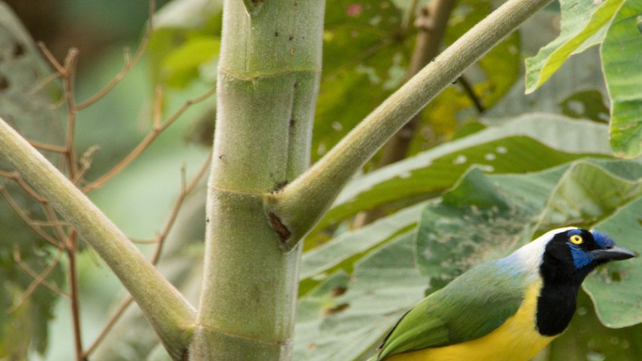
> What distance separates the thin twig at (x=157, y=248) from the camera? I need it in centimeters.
127.7 centimeters.
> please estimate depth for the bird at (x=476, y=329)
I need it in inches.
47.5 inches.
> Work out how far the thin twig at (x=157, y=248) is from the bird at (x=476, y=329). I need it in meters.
0.271 meters.
